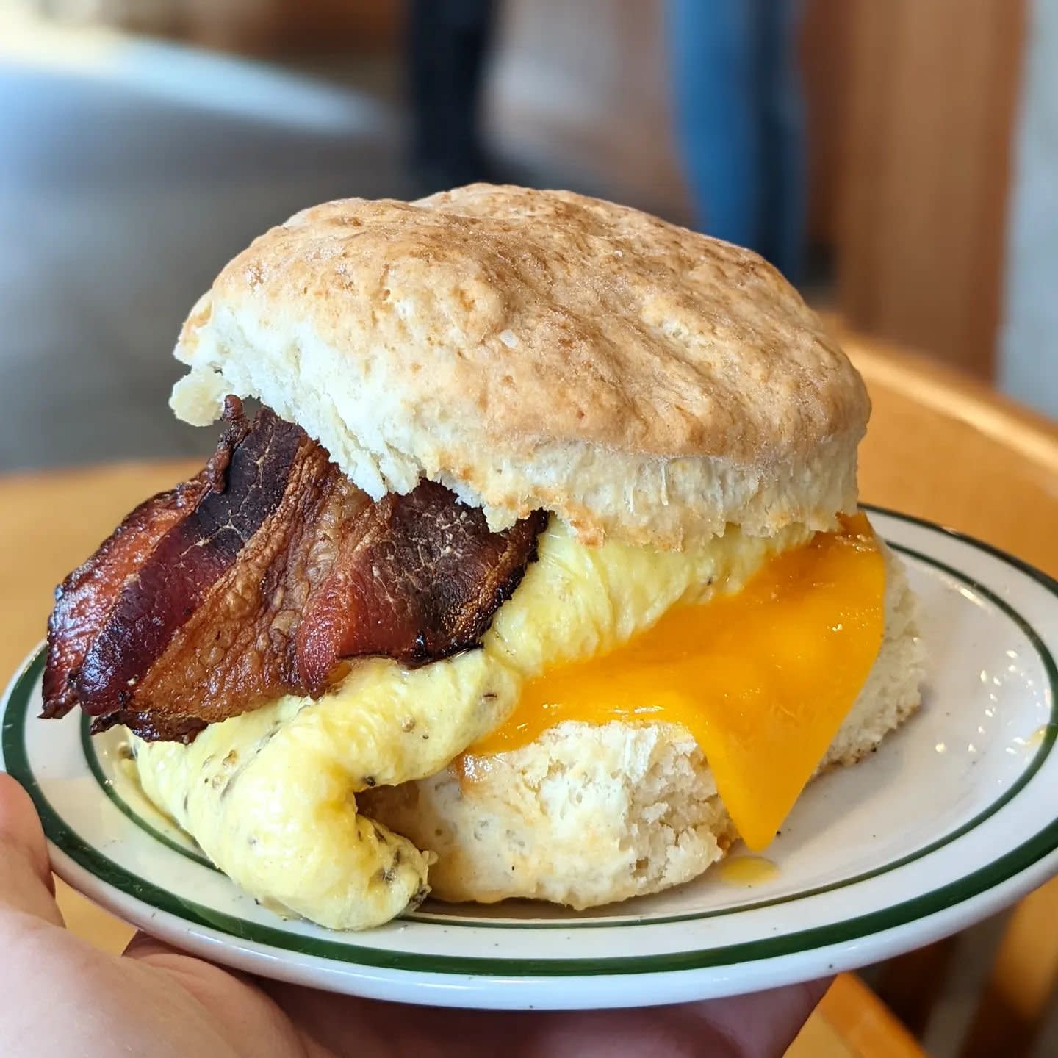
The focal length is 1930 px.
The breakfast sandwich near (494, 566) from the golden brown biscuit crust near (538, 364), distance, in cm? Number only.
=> 2.9
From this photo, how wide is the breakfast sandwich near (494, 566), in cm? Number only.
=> 11.2
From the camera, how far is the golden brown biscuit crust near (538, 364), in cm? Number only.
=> 25.1
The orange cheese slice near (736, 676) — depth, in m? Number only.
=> 0.268
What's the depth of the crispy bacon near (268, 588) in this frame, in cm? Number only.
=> 26.6
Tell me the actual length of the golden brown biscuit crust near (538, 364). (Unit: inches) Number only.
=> 3.5
